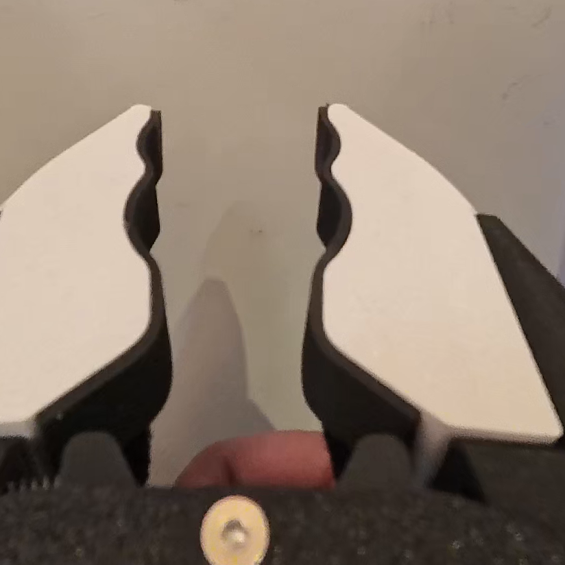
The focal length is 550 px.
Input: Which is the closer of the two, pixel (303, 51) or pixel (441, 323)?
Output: Pixel (441, 323).
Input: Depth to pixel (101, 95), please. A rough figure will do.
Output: Roughly 214 mm.
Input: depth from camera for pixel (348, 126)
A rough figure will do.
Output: Roughly 113 mm.
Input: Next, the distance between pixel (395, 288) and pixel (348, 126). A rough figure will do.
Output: Roughly 45 mm.
